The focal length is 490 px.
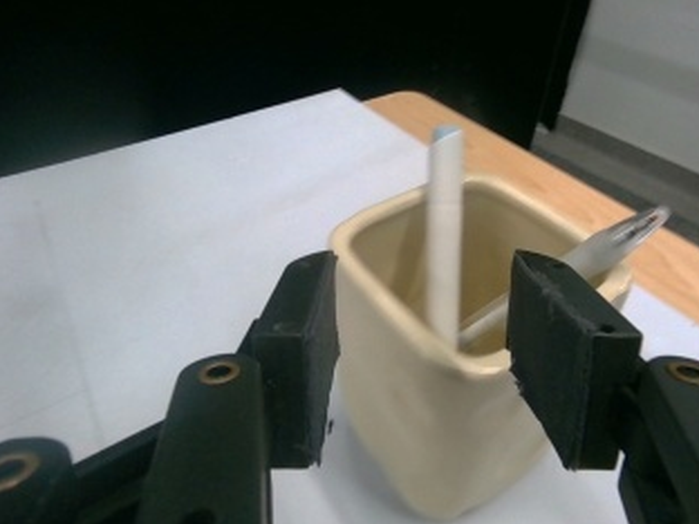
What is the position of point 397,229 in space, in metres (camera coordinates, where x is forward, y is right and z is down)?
(0.187, 0.019, -0.012)

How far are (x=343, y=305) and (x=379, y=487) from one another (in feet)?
0.30

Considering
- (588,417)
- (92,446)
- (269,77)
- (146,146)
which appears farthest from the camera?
(269,77)

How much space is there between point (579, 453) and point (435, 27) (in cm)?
144.3

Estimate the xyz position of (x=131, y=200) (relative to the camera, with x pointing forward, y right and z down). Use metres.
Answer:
(0.377, -0.164, -0.046)

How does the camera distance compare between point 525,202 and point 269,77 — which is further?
point 269,77

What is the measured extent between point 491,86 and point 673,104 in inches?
23.52

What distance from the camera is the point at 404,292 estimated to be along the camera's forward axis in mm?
211

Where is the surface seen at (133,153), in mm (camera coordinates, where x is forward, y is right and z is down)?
(429, -185, -93)

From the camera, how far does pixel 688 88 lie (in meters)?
1.37

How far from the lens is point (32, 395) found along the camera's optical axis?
25.2 cm

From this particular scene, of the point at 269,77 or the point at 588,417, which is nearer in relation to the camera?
the point at 588,417

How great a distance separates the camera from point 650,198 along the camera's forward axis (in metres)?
1.50

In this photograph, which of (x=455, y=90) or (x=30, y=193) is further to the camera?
(x=455, y=90)

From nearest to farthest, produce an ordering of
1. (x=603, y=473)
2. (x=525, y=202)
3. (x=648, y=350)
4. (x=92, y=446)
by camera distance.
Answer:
1. (x=525, y=202)
2. (x=603, y=473)
3. (x=92, y=446)
4. (x=648, y=350)

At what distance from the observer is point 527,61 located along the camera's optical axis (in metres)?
1.36

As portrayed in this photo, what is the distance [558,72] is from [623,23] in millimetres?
260

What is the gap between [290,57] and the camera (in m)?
1.06

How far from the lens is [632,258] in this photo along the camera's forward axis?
0.34m

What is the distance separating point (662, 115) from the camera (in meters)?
1.47

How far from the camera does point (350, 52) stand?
3.871 ft

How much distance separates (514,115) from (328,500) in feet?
4.78

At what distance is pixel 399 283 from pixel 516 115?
1405mm
